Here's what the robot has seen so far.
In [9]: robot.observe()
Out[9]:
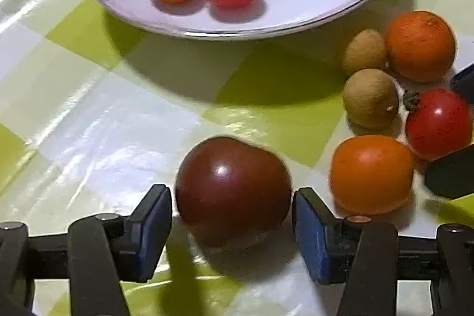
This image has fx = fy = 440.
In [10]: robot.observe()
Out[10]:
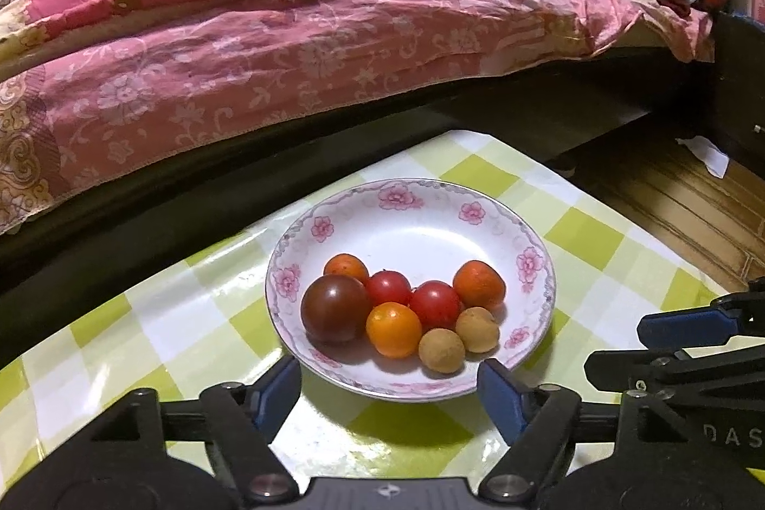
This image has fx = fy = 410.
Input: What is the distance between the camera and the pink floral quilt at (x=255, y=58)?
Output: approx. 27.1 cm
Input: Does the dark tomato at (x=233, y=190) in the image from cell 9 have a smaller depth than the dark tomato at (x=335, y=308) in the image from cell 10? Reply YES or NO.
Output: YES
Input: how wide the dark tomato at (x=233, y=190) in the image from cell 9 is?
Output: approx. 3.8 cm
